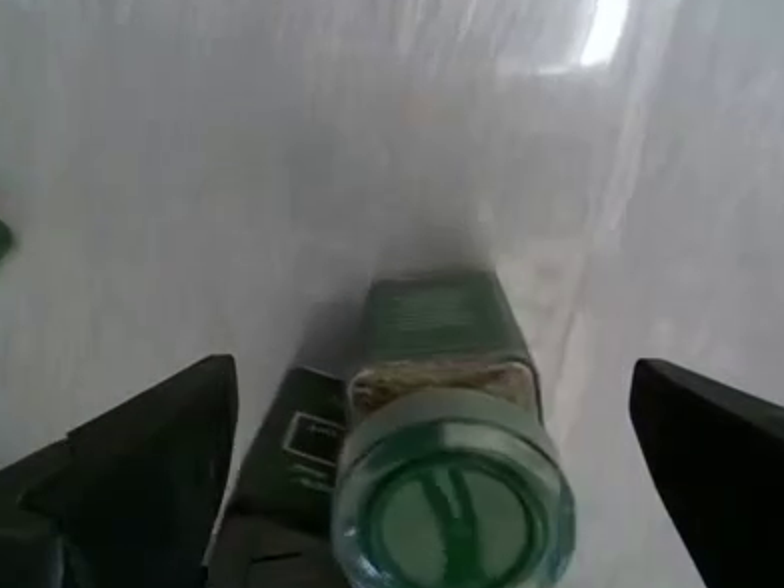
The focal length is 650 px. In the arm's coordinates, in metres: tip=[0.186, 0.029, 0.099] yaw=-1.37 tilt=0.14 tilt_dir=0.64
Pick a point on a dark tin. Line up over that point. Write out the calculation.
Dark tin: pixel (299, 455)
Where the gripper would land: (429, 257)
Offset right in the image ≈ -0.035 m
Offset up in the image ≈ -0.043 m
Image right, in the arm's axes = (cos(yaw), sin(yaw)) = (cos(-1.37), sin(-1.37)) = (0.199, -0.980)
Image up, in the arm's axes = (-sin(yaw), cos(yaw)) = (0.980, 0.199)
Move = offset right · image right + offset up · image up = -0.035 · (0.199, -0.980) + (-0.043) · (0.980, 0.199) = (-0.049, 0.026) m
Target = tip + move = (0.186, 0.029) + (-0.049, 0.026) = (0.137, 0.055) m
Length of the move = √((-0.049)² + 0.026²) = 0.055 m
Lined up before the move (within 0.02 m)? 0.055 ≥ 0.02, so no
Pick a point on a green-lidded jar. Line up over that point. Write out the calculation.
Green-lidded jar: pixel (453, 499)
Where the gripper would land: (429, 257)
Offset right in the image ≈ 0.002 m
Offset up in the image ≈ -0.018 m
Image right, in the arm's axes = (cos(yaw), sin(yaw)) = (cos(-1.37), sin(-1.37)) = (0.199, -0.980)
Image up, in the arm's axes = (-sin(yaw), cos(yaw)) = (0.980, 0.199)
Move = offset right · image right + offset up · image up = 0.002 · (0.199, -0.980) + (-0.018) · (0.980, 0.199) = (-0.017, -0.006) m
Target = tip + move = (0.186, 0.029) + (-0.017, -0.006) = (0.169, 0.023) m
Length of the move = √((-0.017)² + (-0.006)²) = 0.018 m
Lined up before the move (within 0.02 m)? 0.018 < 0.02, so yes
